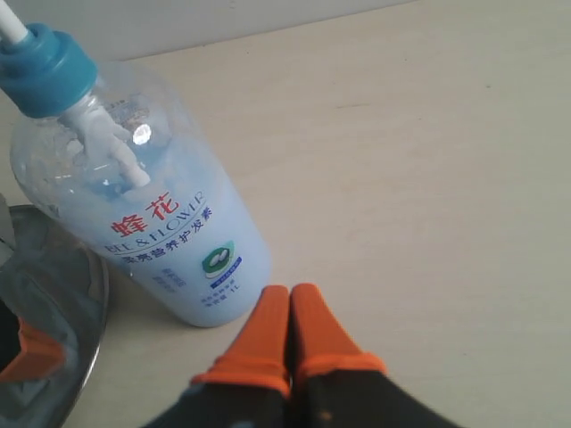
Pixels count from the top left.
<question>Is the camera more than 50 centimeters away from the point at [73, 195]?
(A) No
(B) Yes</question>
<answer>(A)</answer>
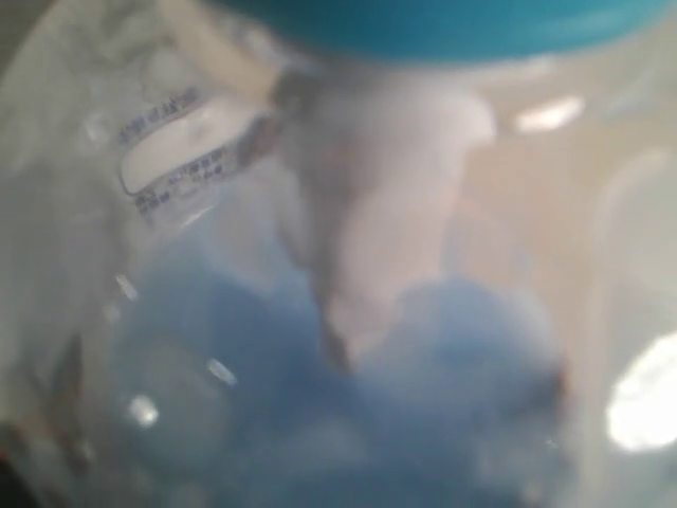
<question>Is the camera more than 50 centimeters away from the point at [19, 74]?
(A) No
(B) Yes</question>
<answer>(A)</answer>
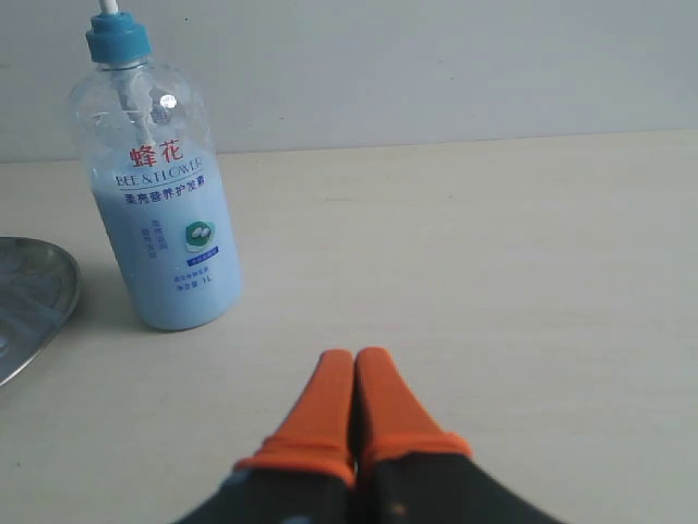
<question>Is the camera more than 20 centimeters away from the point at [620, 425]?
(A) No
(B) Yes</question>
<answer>(B)</answer>
